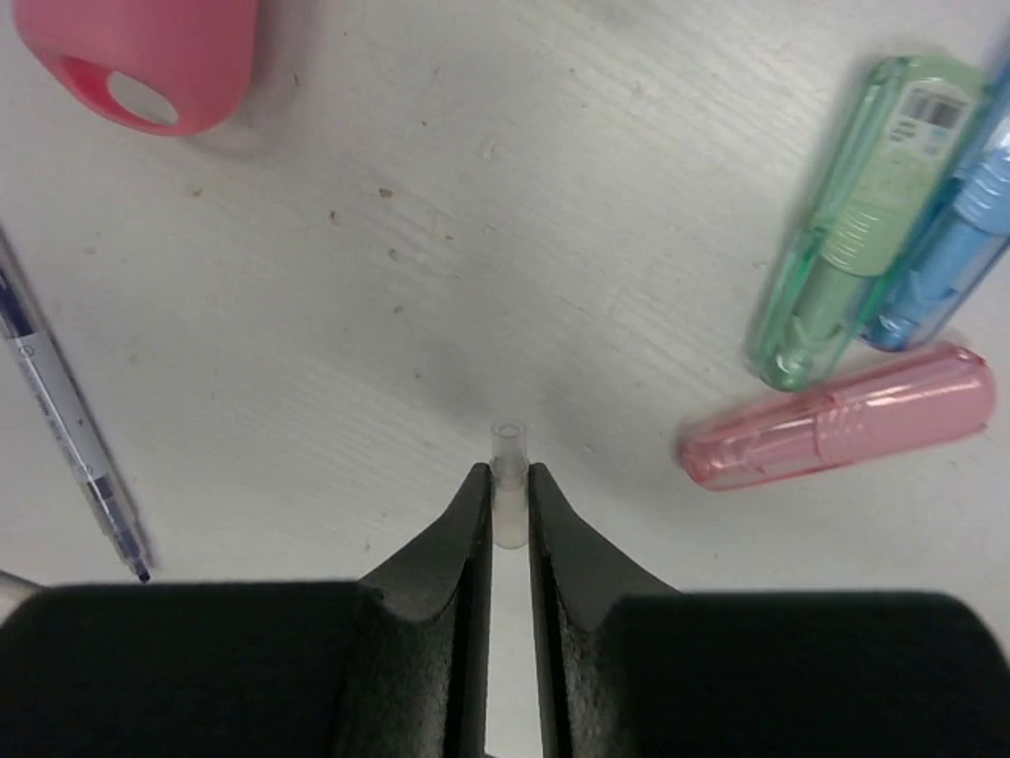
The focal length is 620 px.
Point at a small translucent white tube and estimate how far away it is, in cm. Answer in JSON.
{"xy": [516, 496], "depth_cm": 15.3}
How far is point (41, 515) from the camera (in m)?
0.208
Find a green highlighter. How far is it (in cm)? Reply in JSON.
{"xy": [909, 125], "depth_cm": 13.9}
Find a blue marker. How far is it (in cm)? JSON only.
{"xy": [963, 240], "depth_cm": 15.1}
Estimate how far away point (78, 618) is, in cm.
3.4
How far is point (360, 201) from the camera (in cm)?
16.2
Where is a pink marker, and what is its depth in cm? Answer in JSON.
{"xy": [931, 395], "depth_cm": 16.9}
